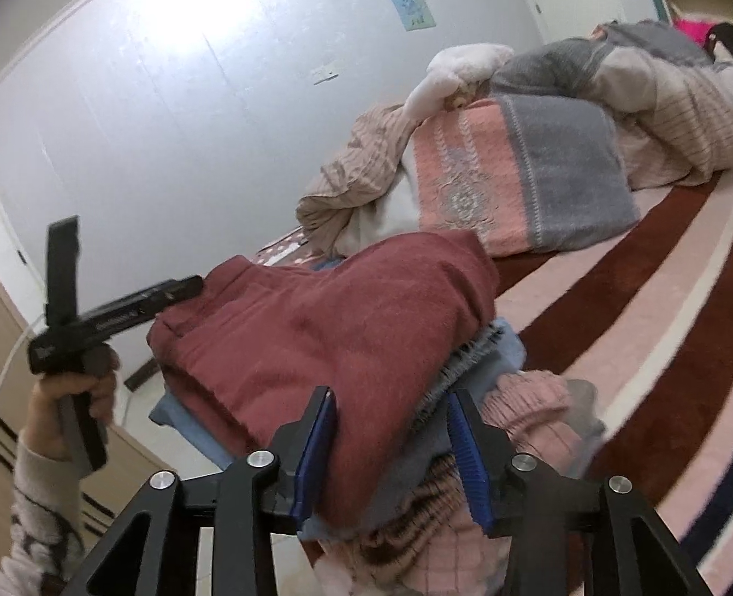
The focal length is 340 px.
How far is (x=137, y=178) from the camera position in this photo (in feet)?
4.888

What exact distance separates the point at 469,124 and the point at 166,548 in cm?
53.7

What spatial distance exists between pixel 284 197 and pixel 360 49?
1.102 metres

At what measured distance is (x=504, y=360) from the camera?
19.2 cm

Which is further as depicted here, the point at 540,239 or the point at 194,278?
the point at 540,239

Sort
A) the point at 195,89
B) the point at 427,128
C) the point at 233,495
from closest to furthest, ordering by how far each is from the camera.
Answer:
the point at 233,495, the point at 427,128, the point at 195,89

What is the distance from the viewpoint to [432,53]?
1.912m

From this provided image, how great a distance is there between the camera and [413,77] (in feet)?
6.374

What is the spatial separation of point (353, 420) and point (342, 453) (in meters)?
0.012

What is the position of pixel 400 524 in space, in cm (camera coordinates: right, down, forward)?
(1.6, 11.4, 14.2)

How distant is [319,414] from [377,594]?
0.200 metres

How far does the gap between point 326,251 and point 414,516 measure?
53.7 cm

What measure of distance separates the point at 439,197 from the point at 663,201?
1.279 feet

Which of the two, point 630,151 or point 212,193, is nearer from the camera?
point 630,151

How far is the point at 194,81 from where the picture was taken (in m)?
1.429

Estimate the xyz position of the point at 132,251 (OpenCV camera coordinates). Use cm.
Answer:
(-136.9, -28.2, 160.6)

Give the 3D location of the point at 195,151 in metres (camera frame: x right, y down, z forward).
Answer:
(-0.968, -0.830, 1.593)

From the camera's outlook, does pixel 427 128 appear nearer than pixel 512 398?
No

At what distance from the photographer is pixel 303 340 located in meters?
0.183

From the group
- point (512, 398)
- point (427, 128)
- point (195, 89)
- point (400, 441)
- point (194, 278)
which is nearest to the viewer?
point (400, 441)

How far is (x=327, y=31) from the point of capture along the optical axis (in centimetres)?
161.1

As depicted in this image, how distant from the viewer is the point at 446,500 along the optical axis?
0.472ft

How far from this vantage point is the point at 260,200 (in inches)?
73.31
